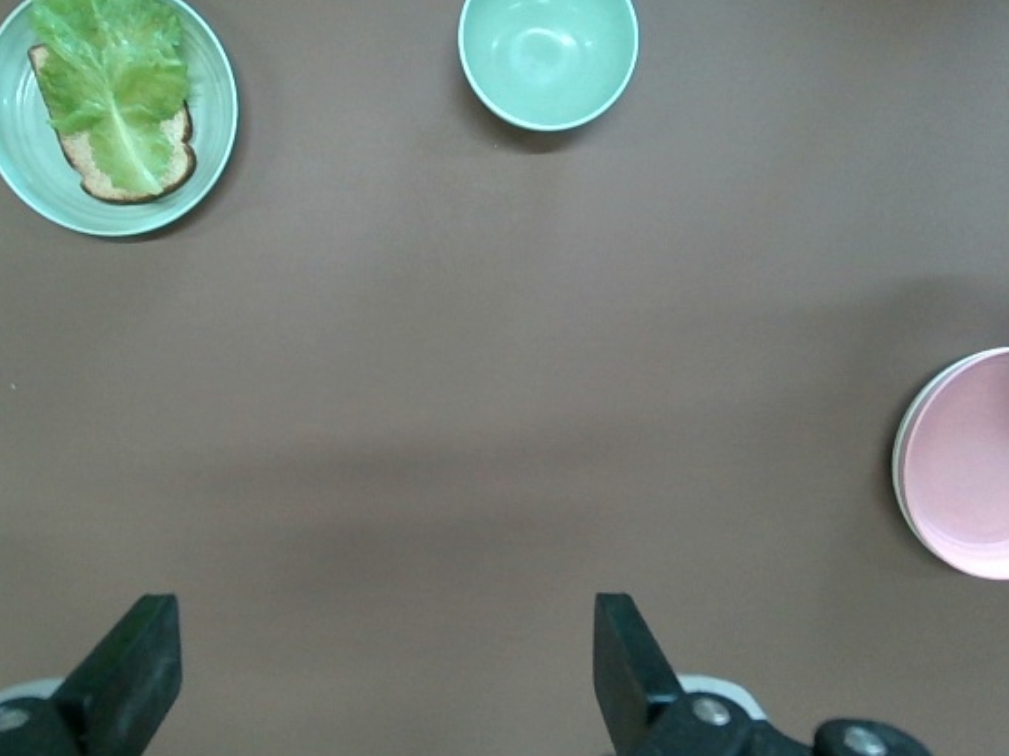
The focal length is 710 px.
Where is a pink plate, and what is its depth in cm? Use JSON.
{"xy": [966, 464], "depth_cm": 59.2}
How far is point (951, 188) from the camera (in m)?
0.589
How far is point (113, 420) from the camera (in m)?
0.588
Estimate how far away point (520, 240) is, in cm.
58.4
